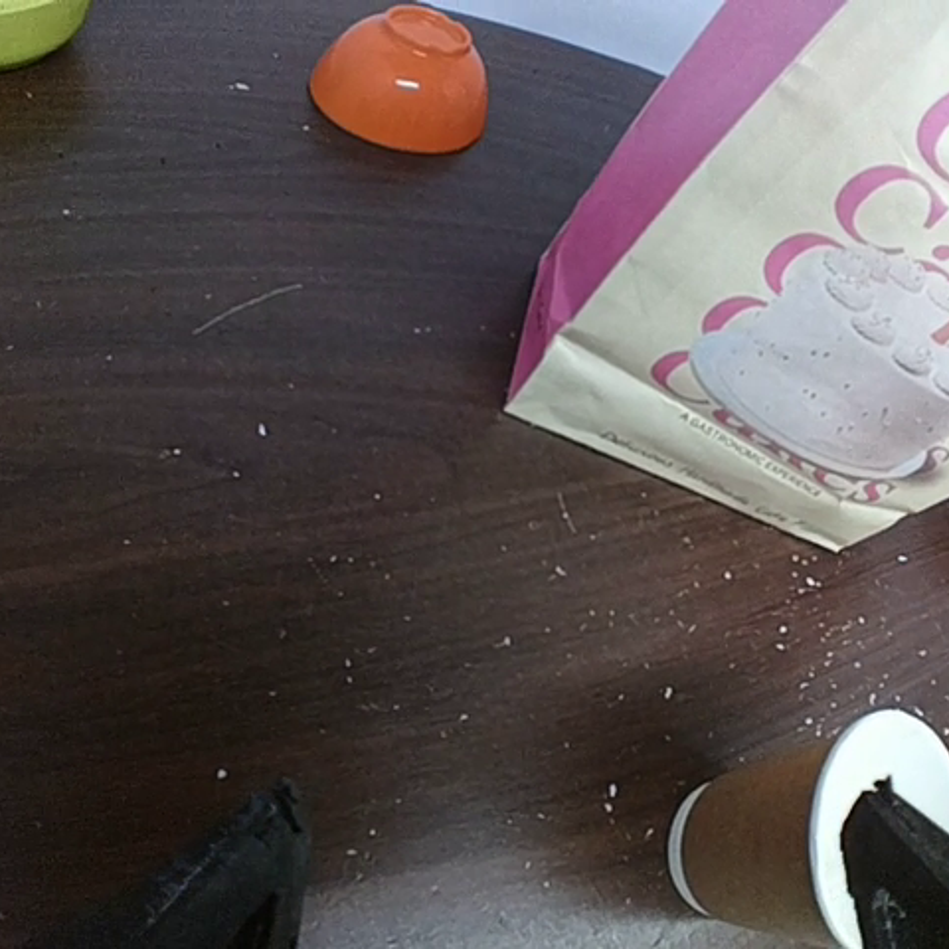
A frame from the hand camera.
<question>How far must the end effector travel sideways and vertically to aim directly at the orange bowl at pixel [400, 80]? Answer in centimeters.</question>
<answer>left by 10.1, up by 16.4</answer>
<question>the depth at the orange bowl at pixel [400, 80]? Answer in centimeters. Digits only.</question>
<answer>31.4</answer>
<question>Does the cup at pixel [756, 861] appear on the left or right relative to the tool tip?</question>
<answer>right</answer>
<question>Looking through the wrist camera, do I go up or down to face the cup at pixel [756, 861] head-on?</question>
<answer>down</answer>
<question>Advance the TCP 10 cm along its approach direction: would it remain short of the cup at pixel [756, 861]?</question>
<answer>no</answer>
